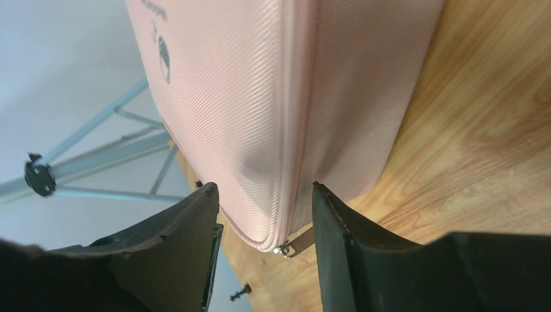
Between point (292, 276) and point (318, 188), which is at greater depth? It would be point (292, 276).
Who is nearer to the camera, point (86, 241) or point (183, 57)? Pretty sure it's point (183, 57).
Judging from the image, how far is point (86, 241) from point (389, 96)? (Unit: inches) About 39.6 in.
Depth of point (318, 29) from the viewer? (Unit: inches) Estimated at 3.8 in.
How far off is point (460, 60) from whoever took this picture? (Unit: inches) Depth: 5.3 in.
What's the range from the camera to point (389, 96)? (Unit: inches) Depth: 5.8 in.
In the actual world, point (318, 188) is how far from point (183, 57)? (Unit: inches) Approximately 4.4 in.
